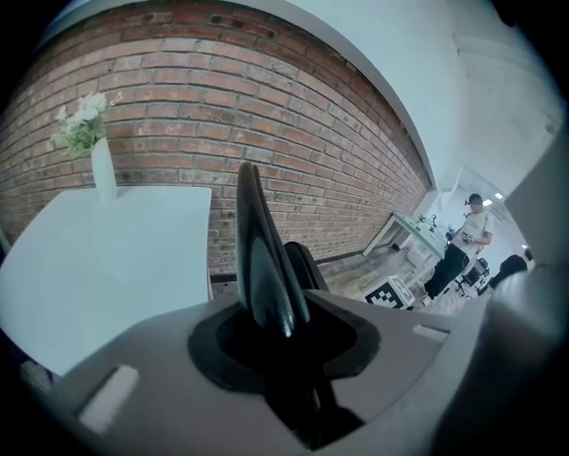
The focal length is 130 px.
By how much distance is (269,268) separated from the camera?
0.257ft

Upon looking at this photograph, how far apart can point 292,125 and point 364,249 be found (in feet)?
6.276

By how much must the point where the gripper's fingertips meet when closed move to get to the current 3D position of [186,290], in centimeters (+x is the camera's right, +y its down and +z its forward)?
(-18.1, 6.1, 8.2)

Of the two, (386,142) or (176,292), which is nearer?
(176,292)

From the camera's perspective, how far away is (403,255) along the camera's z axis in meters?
2.277

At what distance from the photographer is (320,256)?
1.304 m

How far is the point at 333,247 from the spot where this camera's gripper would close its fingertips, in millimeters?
1287

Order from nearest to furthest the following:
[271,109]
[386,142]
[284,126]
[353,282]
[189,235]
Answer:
[189,235], [271,109], [284,126], [386,142], [353,282]

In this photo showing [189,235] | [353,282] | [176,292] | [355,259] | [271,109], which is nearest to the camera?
[176,292]

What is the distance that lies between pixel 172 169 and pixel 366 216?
145.5 cm

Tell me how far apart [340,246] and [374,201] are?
0.562m

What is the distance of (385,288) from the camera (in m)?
0.192

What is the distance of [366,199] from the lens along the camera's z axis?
0.994 metres

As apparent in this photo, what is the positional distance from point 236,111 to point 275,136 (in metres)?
0.173

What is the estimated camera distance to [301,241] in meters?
1.001

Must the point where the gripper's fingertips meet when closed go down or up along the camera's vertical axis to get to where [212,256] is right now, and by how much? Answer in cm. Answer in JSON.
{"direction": "down", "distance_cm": 13.1}

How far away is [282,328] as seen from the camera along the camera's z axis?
0.069 meters

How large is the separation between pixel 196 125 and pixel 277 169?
1.185 feet

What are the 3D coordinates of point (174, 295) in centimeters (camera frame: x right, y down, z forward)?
(-18.8, 12.0, 17.7)

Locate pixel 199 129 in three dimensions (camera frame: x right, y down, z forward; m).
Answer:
(-0.289, -0.327, 0.355)

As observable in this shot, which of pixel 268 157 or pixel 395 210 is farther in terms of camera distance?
pixel 395 210

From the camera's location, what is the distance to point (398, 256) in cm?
219.0

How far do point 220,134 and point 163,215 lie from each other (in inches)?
12.83

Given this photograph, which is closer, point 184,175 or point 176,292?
point 176,292

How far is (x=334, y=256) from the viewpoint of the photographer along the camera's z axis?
1462 millimetres

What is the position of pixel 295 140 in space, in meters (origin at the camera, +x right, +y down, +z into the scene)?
(0.047, -0.361, 0.512)

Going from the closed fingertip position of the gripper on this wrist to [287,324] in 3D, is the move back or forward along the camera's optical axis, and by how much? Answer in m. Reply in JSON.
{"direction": "back", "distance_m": 0.040}
